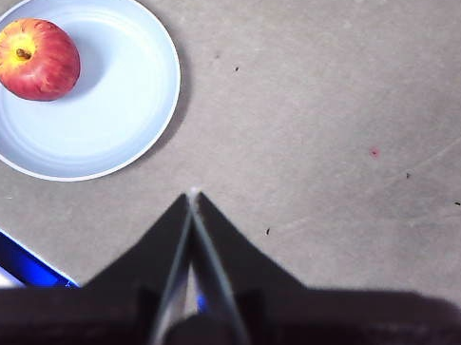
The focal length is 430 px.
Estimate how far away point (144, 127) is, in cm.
41.0
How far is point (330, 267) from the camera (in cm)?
39.3
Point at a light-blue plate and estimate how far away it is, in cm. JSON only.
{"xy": [82, 136], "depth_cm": 40.8}
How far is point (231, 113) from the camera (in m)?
0.432
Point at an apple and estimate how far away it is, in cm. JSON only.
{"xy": [35, 55], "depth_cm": 36.2}
